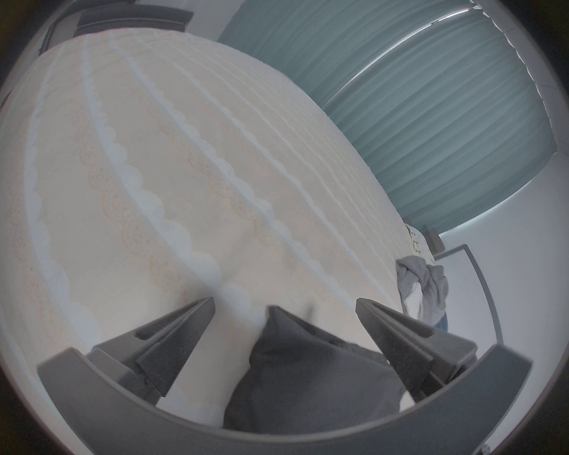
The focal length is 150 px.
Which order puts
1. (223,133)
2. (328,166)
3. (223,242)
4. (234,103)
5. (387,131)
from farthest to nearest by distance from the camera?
1. (387,131)
2. (328,166)
3. (234,103)
4. (223,133)
5. (223,242)

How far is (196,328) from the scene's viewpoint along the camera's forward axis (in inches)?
2.61

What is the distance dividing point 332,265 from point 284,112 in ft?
1.20

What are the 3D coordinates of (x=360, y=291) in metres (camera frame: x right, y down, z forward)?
(0.110, 0.092, 0.198)

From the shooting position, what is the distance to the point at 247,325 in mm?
92

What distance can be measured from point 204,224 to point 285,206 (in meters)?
0.09

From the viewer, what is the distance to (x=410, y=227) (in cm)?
104.3

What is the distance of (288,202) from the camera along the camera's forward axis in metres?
0.17

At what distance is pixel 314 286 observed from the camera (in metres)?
0.15

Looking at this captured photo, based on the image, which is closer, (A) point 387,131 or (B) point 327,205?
(B) point 327,205

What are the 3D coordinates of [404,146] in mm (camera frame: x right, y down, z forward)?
(1018, -688, 994)

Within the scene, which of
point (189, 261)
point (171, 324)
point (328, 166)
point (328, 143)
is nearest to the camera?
point (171, 324)

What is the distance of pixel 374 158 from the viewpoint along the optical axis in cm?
117.7

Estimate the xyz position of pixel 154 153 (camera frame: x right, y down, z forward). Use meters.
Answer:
(-0.105, -0.061, 0.094)

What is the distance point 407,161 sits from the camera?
41.20 inches

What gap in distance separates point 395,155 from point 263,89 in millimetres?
1289

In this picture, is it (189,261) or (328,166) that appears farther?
(328,166)

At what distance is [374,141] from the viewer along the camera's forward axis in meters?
1.10

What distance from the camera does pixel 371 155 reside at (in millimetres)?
1172

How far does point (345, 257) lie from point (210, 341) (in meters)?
0.19

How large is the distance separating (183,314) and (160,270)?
31mm

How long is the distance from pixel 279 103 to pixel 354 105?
44.49 inches

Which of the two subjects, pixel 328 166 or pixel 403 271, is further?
pixel 403 271
